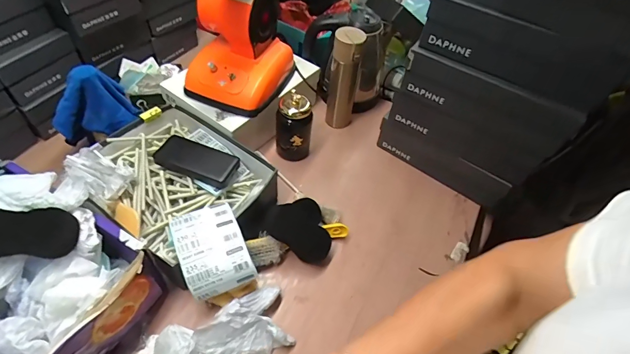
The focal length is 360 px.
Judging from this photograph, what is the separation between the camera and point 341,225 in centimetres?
70.7

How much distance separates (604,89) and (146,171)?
0.795 meters

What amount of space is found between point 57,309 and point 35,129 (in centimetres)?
48.2

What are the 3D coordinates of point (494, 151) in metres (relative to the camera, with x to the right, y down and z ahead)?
(0.338, -0.048, 0.680)

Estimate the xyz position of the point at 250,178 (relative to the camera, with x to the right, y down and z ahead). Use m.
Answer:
(-0.136, 0.003, 0.757)

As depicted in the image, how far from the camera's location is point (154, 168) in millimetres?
717

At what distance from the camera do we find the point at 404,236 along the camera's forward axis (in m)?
0.745

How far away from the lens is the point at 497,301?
328mm

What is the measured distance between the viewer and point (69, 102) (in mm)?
678

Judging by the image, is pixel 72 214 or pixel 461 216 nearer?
pixel 72 214

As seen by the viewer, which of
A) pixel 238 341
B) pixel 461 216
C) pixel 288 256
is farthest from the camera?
pixel 461 216

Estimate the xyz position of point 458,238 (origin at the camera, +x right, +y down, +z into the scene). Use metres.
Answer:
(0.293, 0.125, 0.740)

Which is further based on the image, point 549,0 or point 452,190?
point 452,190

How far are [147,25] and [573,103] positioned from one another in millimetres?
921

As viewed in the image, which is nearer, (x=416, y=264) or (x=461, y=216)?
(x=416, y=264)

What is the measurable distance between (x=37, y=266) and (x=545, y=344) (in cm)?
60.7

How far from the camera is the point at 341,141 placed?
890 millimetres

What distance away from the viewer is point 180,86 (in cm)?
77.5

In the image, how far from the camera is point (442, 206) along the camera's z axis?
79.1 cm

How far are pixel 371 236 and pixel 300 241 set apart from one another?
156mm

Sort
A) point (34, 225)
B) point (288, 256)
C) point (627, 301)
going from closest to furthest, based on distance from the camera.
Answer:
1. point (627, 301)
2. point (34, 225)
3. point (288, 256)

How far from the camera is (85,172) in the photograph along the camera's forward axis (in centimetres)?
63.7

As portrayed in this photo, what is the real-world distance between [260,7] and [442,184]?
0.537m
